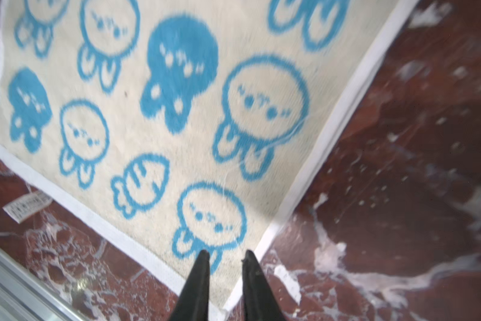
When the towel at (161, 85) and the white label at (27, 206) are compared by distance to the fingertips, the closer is the towel.
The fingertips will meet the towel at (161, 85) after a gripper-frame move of 0.040 m to the left, 0.058 m up and 0.076 m forward.
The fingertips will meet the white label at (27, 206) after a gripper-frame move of 0.164 m to the left, 0.036 m down and 0.072 m forward.
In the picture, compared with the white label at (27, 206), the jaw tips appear lower.
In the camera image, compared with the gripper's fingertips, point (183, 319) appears lower.
